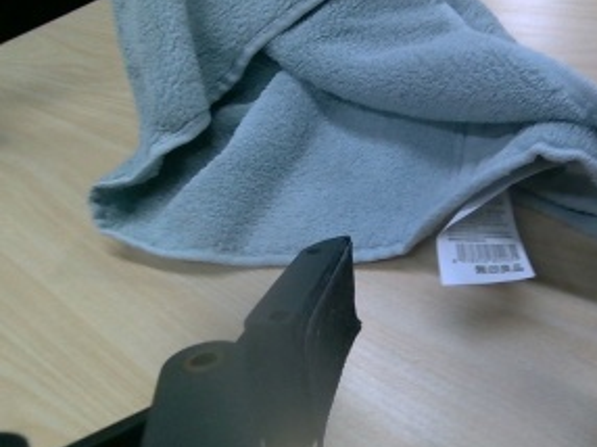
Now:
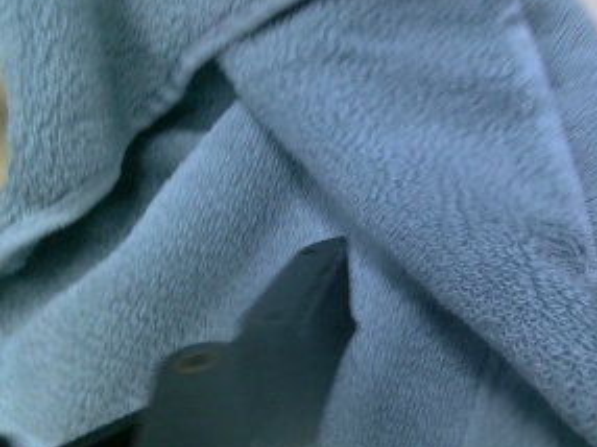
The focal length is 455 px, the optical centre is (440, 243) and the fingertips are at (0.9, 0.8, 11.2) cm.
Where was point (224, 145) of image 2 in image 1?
[277, 92]
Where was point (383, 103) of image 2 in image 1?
[373, 46]
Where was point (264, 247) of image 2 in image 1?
[310, 146]
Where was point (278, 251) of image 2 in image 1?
[319, 148]
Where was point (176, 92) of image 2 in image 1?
[237, 75]
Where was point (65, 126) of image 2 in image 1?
[185, 83]
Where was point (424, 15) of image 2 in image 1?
[389, 5]
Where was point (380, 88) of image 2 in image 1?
[370, 41]
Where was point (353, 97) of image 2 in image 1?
[356, 47]
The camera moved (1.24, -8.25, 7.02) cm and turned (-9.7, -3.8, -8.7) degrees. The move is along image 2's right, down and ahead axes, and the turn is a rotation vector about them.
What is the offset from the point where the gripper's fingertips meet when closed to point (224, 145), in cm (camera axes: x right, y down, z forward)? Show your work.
Same point in image 1: (277, 92)
Lens distortion: small
Corrected for the turn = (277, 92) rotated by (9.7, 3.8, 8.7) degrees = (331, -18)
Disparity in y = -18 − 145 = -163 px
Pixels from centre = -18 − 243 = -261 px
Depth = (focal length × move down − pixels from centre × move ahead) ÷ disparity = (455 × (-8.25) − (-261) × 7.02) ÷ (-163) = (-3753.75 − (-1832.22)) ÷ (-163) = -1921.53 ÷ (-163) = 11.8 cm
Right of the camera = (x − centre x) × depth ÷ focal length = (224 − 440) × 11.8 ÷ 455 = -5.6 cm
Down from the camera = (y − centre y) × depth ÷ focal length = (145 − 243) × 11.8 ÷ 455 = -2.5 cm
From the fingertips = (right, down, depth) − fingertips = (-5.6, -2.5, 11.8) − (0.9, 0.8, 11.2) = (-6.5, -3.3, 0.6) cm
Between the fingers? no
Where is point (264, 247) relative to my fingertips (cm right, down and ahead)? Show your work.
Same point in image 1: (310, 146)
Lens distortion: small
Corrected for the turn = (310, 146) rotated by (9.7, 3.8, 8.7) degrees = (358, 47)
Disparity in y = 47 − 247 = -200 px
Pixels from centre = 47 − 243 = -196 px
Depth = (focal length × move down − pixels from centre × move ahead) ÷ disparity = (455 × (-8.25) − (-196) × 7.02) ÷ (-200) = (-3753.75 − (-1375.92)) ÷ (-200) = -2377.83 ÷ (-200) = 11.9 cm
Right of the camera = (x − centre x) × depth ÷ focal length = (264 − 440) × 11.9 ÷ 455 = -4.6 cm
Down from the camera = (y − centre y) × depth ÷ focal length = (247 − 243) × 11.9 ÷ 455 = 0.1 cm
From the fingertips = (right, down, depth) − fingertips = (-4.6, 0.1, 11.9) − (0.9, 0.8, 11.2) = (-5.5, -0.7, 0.7) cm
Between the fingers? no
